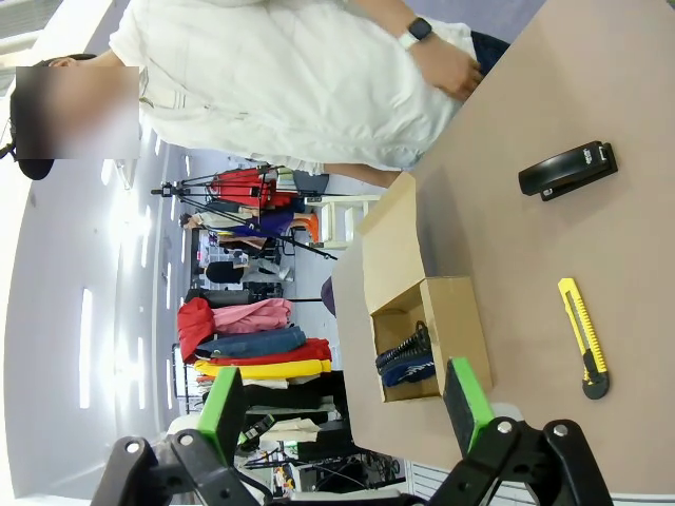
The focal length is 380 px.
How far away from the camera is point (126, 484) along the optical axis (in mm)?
70

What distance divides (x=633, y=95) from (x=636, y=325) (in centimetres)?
23.7

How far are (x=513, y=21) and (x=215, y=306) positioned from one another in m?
2.26

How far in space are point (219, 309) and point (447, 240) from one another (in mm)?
1873

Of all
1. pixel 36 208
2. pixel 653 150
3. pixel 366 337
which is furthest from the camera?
pixel 36 208

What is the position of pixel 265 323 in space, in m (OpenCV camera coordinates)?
(-0.447, 0.387, 2.291)

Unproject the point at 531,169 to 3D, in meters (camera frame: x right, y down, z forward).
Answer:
(0.221, -0.104, 0.390)

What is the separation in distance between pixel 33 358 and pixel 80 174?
6.062ft

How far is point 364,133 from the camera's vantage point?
67.2cm

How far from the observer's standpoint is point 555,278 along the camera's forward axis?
0.42m

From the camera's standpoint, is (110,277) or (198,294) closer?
(198,294)

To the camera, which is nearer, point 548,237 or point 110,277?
point 548,237

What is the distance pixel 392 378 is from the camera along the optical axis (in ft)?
2.15

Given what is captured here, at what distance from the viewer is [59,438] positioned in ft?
6.91

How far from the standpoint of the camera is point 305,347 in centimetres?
218.2

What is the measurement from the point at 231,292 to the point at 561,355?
2176mm

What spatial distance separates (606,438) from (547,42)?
48.3cm

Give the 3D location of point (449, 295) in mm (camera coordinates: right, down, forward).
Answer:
(170, 54, 561)

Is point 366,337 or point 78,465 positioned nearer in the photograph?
point 366,337

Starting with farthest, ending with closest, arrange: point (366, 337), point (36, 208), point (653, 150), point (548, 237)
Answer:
1. point (36, 208)
2. point (366, 337)
3. point (548, 237)
4. point (653, 150)

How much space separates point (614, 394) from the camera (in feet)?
1.04

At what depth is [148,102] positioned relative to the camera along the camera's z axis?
0.59 m

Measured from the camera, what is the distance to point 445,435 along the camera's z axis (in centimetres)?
64.1
